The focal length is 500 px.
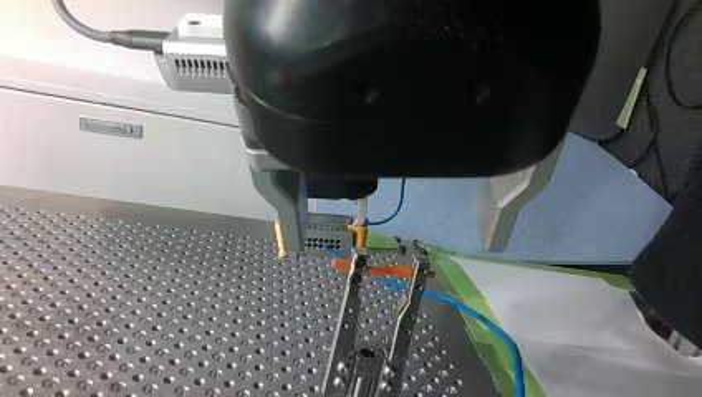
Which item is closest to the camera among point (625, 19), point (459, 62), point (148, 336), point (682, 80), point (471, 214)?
point (459, 62)

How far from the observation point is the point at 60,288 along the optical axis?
42.0 centimetres

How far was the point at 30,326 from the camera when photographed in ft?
1.201

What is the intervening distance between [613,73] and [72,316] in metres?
1.084

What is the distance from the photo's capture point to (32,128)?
3.235 feet

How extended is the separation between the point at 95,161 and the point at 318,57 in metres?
1.096

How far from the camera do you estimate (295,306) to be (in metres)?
0.470

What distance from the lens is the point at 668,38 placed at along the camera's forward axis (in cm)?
100.1

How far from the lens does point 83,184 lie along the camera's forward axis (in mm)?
1040

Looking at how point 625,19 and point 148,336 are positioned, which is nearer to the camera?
point 148,336

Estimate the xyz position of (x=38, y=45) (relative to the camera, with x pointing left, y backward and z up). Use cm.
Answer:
(68.6, -108.6, 36.5)

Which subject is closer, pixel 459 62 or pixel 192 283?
pixel 459 62

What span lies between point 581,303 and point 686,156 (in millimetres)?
478

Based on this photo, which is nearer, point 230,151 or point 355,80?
point 355,80

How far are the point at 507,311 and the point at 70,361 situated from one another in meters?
0.423

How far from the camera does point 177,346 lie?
384 mm

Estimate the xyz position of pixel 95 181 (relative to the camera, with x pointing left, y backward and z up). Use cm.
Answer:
(53.9, -104.2, 6.8)

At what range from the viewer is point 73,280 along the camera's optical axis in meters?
0.437

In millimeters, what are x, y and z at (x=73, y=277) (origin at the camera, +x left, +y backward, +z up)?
(247, -440, -55)

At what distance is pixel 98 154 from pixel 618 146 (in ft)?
3.582

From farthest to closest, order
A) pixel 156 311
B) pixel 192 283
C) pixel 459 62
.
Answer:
pixel 192 283, pixel 156 311, pixel 459 62

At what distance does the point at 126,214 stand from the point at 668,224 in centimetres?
73.9

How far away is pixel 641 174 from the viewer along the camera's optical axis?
3.345 feet
